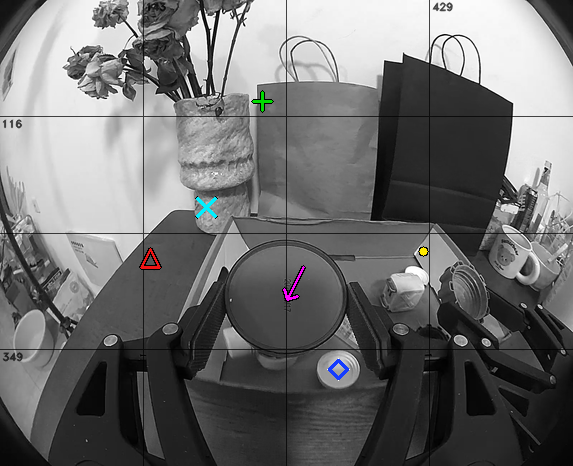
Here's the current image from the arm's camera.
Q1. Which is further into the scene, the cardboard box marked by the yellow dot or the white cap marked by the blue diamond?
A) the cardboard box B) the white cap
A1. A

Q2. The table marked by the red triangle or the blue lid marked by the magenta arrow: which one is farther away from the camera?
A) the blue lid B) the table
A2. B

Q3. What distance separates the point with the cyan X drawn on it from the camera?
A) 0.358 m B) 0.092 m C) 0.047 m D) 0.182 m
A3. A

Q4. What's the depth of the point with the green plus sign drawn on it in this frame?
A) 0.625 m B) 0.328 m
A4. B

